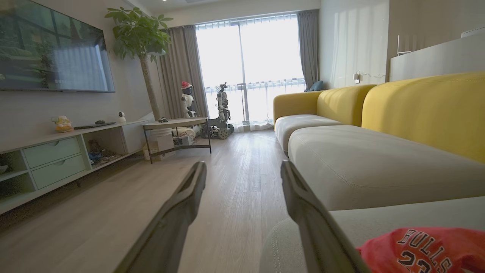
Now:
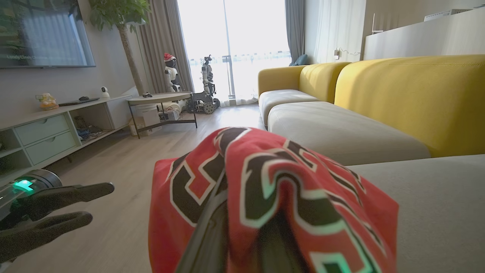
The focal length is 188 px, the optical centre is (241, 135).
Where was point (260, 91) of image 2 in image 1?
[276, 117]
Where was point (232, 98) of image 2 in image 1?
[246, 123]
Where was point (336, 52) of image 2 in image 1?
[356, 76]
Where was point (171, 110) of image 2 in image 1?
[185, 136]
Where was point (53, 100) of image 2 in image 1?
[69, 123]
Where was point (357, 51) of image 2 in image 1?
[381, 74]
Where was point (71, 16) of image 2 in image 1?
[97, 46]
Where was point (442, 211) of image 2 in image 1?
out of view
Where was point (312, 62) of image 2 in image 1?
[328, 87]
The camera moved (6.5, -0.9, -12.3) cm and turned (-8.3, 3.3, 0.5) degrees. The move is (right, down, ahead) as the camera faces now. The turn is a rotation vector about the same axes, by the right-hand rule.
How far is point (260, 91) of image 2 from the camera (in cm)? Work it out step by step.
Match in image 1: (276, 117)
Lens distortion: small
With the camera's turn undone = (276, 117) rotated by (8.3, -3.3, -0.5) degrees = (265, 89)
Shift in x = 265 - 260 = 5 px, too small to triangulate
Estimated depth: about 291.9 cm
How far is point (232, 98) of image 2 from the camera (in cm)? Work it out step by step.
Match in image 1: (246, 123)
Lens distortion: small
With the camera's turn undone = (246, 123) rotated by (8.3, -3.3, -0.5) degrees = (235, 95)
Shift in x = 235 - 232 = 3 px, too small to triangulate
Estimated depth: about 376.5 cm
